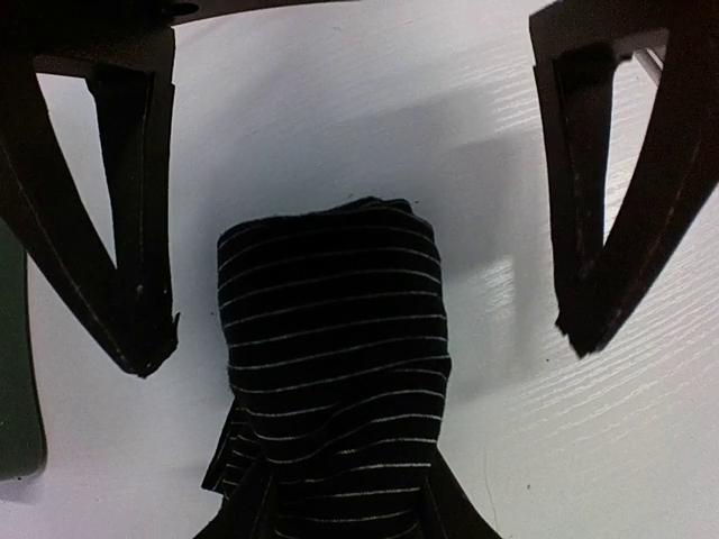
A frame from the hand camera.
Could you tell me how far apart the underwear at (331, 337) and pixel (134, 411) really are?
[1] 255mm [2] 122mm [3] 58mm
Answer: [2] 122mm
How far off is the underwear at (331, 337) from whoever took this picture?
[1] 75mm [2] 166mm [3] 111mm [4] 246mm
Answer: [1] 75mm
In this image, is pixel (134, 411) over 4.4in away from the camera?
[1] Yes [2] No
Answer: [1] Yes
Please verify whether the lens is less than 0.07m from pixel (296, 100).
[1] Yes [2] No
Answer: [2] No
